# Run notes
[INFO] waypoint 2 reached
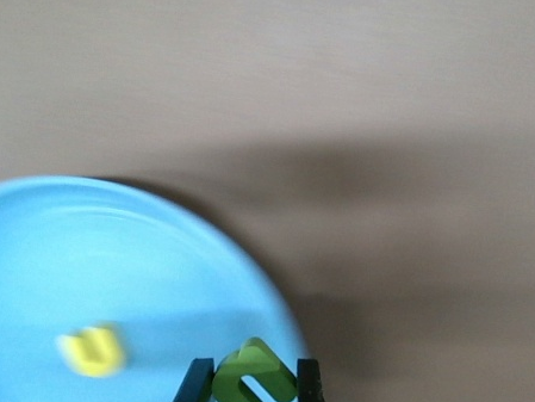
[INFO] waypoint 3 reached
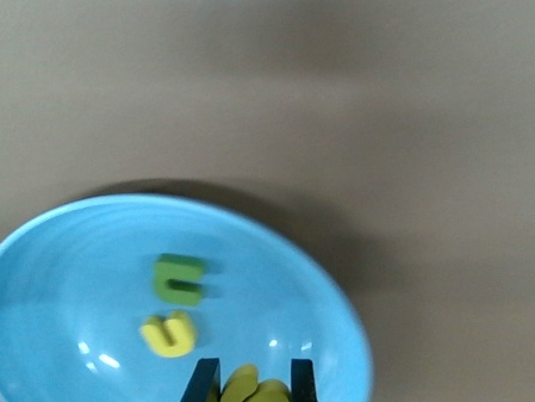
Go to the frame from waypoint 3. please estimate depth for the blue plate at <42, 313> Approximately 0.233 meters.
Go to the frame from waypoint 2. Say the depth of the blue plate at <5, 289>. Around 0.217 meters.
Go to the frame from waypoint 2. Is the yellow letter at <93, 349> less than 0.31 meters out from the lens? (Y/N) Y.
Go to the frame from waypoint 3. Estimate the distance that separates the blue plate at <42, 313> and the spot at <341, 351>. Roughly 0.150 meters.
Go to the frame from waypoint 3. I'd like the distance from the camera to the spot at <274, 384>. 0.150 meters, roughly.
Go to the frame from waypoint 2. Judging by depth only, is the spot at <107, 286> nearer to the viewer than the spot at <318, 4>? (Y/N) N.
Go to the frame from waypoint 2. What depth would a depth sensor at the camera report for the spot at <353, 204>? It's about 0.198 meters away.
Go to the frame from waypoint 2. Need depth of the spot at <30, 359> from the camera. 0.224 meters.
